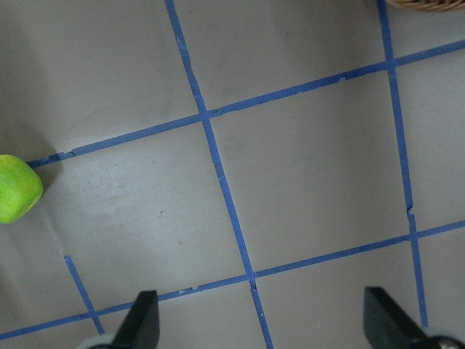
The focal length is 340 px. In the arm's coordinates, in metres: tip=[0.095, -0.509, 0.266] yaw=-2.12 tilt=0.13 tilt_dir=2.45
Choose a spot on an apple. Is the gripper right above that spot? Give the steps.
Apple: pixel (22, 189)
Spot straight below the gripper: (247, 166)
Gap right in the image ≈ -0.263 m
Gap up in the image ≈ -0.009 m
Image right, in the arm's axes = (cos(yaw), sin(yaw)) = (cos(-2.12), sin(-2.12)) = (-0.522, -0.853)
Image up, in the arm's axes = (-sin(yaw), cos(yaw)) = (0.853, -0.522)
Move = gap right · image right + gap up · image up = -0.263 · (-0.522, -0.853) + (-0.009) · (0.853, -0.522) = (0.130, 0.229) m
Target = tip + move = (0.095, -0.509) + (0.130, 0.229) = (0.225, -0.280) m
Distance to move = √(0.130² + 0.229²) = 0.263 m
Lined up (within 0.02 m)? 0.263 ≥ 0.02, so no
